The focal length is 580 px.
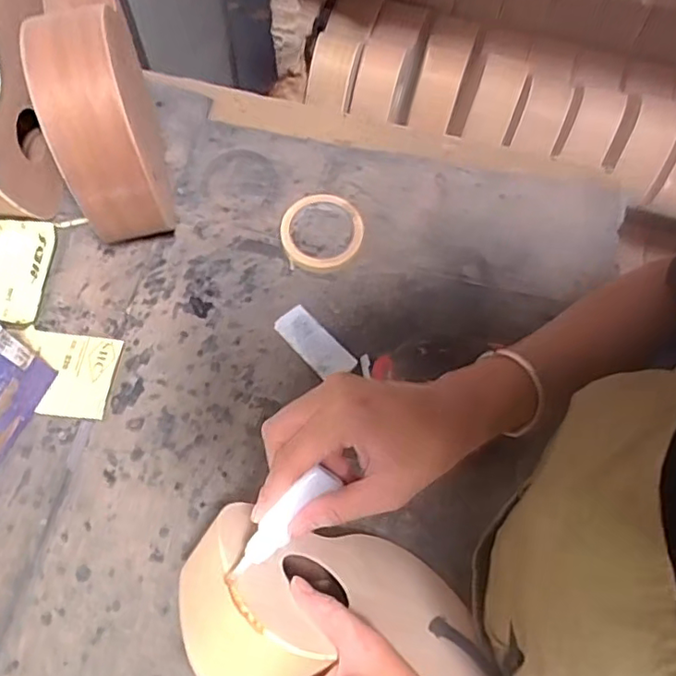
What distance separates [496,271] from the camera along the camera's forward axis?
0.72 meters

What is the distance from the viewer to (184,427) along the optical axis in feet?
2.07

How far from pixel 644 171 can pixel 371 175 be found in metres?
0.41

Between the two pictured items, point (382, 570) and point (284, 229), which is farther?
point (284, 229)

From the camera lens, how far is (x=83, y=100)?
1.753ft

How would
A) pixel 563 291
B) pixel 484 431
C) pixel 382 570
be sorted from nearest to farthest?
pixel 484 431 → pixel 382 570 → pixel 563 291

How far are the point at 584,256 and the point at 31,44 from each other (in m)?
0.62

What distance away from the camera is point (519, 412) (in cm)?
38.5

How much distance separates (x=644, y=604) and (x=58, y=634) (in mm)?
546

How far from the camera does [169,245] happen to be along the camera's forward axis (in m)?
0.72

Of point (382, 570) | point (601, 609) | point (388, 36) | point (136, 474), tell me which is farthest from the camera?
point (388, 36)

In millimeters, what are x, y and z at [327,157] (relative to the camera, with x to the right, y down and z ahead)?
(-17, -228, 773)

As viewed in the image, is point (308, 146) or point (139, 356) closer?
point (139, 356)

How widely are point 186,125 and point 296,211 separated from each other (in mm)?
197

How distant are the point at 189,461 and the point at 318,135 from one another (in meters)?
0.46

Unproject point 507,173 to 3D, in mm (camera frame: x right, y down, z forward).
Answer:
(209, -203, 774)

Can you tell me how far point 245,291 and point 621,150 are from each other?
0.59 meters

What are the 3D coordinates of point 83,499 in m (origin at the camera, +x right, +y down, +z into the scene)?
(-0.278, 0.176, 0.598)

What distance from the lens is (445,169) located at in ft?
2.50

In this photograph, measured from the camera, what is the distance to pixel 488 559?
0.49m

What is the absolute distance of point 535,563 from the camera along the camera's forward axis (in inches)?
11.68

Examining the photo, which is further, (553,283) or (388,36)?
(388,36)

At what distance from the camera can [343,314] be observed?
0.69 meters
